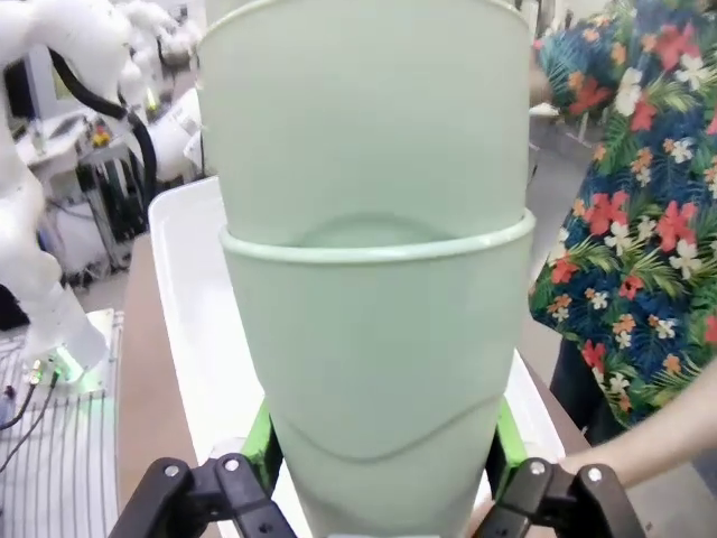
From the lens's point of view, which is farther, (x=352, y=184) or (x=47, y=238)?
(x=47, y=238)

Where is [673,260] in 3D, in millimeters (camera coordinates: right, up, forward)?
(423, 31, 419)

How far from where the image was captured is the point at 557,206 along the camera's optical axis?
9.158 ft

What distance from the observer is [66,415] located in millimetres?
622

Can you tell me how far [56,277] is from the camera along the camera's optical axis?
60.4 centimetres

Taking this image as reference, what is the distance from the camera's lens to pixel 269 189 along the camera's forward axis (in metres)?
0.065

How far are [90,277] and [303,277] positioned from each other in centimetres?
266.2

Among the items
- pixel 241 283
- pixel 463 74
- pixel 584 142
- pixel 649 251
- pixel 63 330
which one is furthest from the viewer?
pixel 584 142

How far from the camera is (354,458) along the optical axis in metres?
0.086

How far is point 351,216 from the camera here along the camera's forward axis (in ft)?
0.207

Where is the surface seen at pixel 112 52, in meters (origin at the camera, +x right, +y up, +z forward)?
(-0.373, 0.353, 0.456)

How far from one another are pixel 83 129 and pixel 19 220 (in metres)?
2.077

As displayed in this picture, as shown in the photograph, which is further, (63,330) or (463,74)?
(63,330)

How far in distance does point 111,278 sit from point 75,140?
87.8 cm

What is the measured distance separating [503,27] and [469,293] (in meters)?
0.048

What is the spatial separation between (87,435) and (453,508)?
764 mm

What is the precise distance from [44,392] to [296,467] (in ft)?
2.736

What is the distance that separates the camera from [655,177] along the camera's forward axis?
0.417 meters

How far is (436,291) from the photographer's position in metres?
0.067

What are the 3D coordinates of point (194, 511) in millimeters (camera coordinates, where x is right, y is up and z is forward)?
(-42, -58, 85)

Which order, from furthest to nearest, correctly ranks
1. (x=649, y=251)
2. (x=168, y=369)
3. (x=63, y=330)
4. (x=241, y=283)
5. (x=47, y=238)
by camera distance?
(x=47, y=238) → (x=63, y=330) → (x=168, y=369) → (x=649, y=251) → (x=241, y=283)

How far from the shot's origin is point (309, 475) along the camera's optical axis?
98 millimetres
